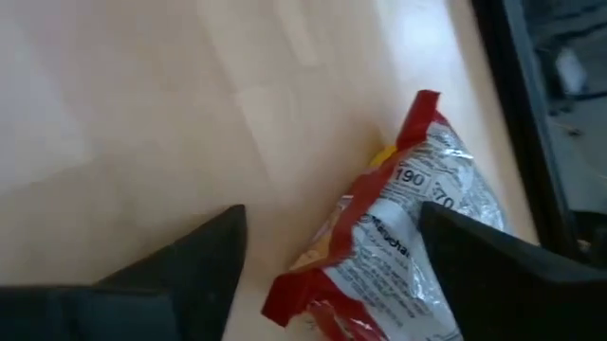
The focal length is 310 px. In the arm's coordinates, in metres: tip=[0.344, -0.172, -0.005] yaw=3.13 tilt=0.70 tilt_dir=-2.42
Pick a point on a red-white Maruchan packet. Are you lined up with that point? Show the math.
Red-white Maruchan packet: pixel (389, 236)
Where the gripper would land if lowered straight down: (332, 222)
Offset right in the image ~ 0.006 m
Offset up in the image ~ -0.003 m
Image right, in the arm's axes = (cos(yaw), sin(yaw)) = (cos(3.13), sin(3.13)) = (-1.000, 0.012)
Image up, in the arm's axes = (-sin(yaw), cos(yaw)) = (-0.012, -1.000)
Move = offset right * image right + offset up * image up = 0.006 * (-1.000, 0.012) + (-0.003) * (-0.012, -1.000) = (-0.006, 0.003) m
New position = tip + move = (0.344, -0.172) + (-0.006, 0.003) = (0.338, -0.169) m
Length of the move = sqrt((-0.006)**2 + 0.003**2) = 0.007 m
Lined up (within 0.02 m)? 0.007 < 0.02, so yes
